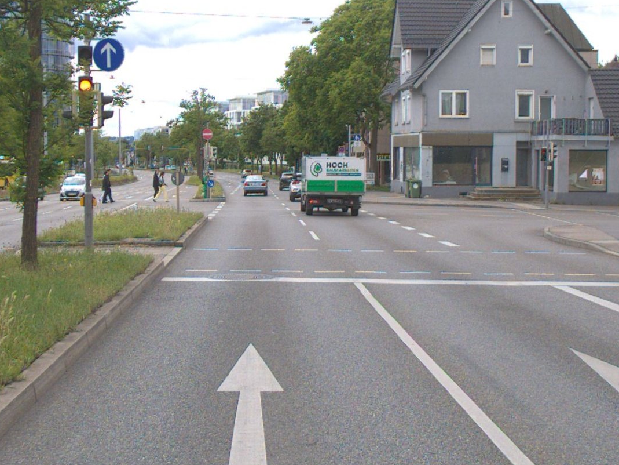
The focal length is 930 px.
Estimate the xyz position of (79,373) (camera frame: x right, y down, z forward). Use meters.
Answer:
(-1.84, 1.07, 7.45)

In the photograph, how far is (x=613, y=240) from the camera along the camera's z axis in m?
21.5

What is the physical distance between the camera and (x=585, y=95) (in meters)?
53.8

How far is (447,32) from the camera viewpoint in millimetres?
56354

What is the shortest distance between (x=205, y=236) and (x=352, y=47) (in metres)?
48.9

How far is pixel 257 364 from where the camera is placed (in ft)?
26.1

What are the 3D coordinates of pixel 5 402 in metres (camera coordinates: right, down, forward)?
(-1.92, 1.02, 5.88)

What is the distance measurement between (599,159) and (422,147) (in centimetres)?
966

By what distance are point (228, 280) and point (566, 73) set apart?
43.9 metres

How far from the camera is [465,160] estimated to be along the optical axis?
60426mm

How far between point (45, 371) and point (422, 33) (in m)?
51.7

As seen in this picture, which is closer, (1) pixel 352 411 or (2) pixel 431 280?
(1) pixel 352 411

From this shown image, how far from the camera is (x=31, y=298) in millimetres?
9021

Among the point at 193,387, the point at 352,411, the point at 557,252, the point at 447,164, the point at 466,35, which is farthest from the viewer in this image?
the point at 447,164

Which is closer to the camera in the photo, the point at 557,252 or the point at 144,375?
the point at 144,375

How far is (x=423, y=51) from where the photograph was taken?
5650cm

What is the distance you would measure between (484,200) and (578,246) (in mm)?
27814

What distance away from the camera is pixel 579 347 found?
8.96m

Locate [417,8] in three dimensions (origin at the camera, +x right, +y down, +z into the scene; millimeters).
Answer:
(6669, -13096, 57315)

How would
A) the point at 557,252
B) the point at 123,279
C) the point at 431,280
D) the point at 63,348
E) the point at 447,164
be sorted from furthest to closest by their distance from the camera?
the point at 447,164 → the point at 557,252 → the point at 431,280 → the point at 123,279 → the point at 63,348

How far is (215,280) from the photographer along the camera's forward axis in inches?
540

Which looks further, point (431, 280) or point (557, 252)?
point (557, 252)

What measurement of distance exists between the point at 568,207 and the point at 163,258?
33.5 metres
